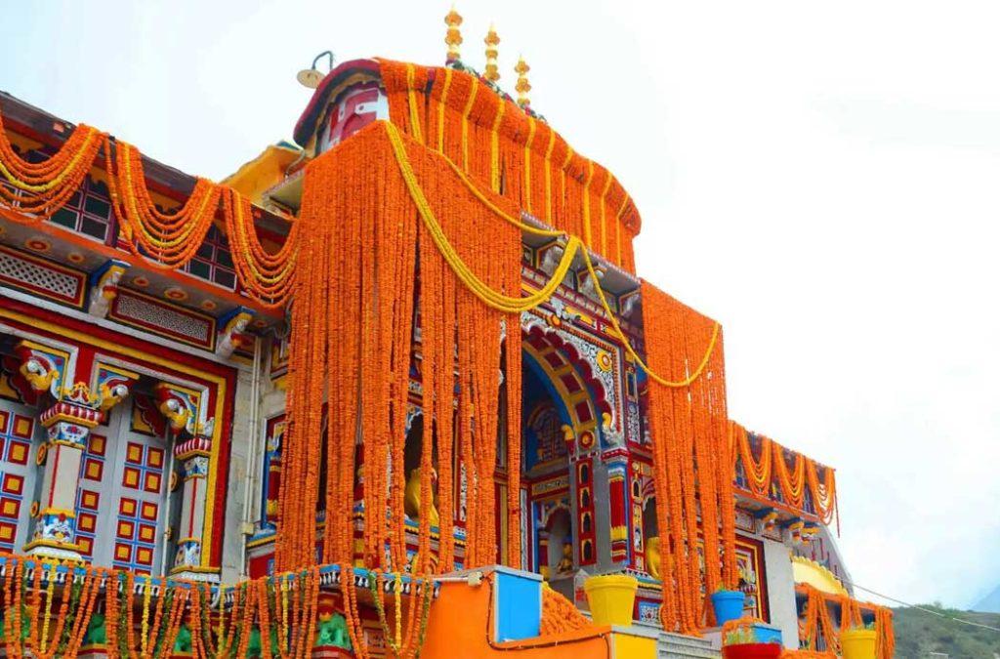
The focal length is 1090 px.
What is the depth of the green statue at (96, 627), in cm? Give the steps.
Edges: (95, 613), (95, 645)
Actual size ≈ 27.6 cm
Size in the image = 645 - 613 = 32 px
Distance from the camera = focal length * actual size / size in the image = 1090 * 27.6 / 32 = 940.1 cm
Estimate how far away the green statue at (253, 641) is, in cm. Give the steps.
Edges: (254, 627), (253, 658)
Actual size ≈ 28.9 cm
Size in the image = sqrt((254 - 253)^2 + (658 - 627)^2) = 31 px
Distance from the camera = focal length * actual size / size in the image = 1090 * 28.9 / 31 = 1016.2 cm
